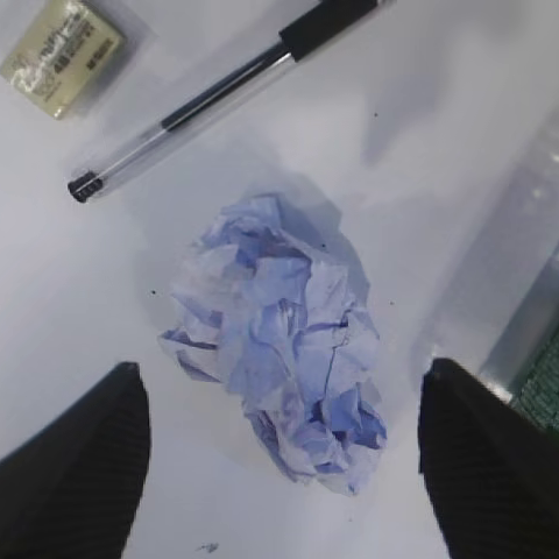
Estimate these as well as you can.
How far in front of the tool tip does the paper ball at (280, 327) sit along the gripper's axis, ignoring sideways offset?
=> about 32 mm
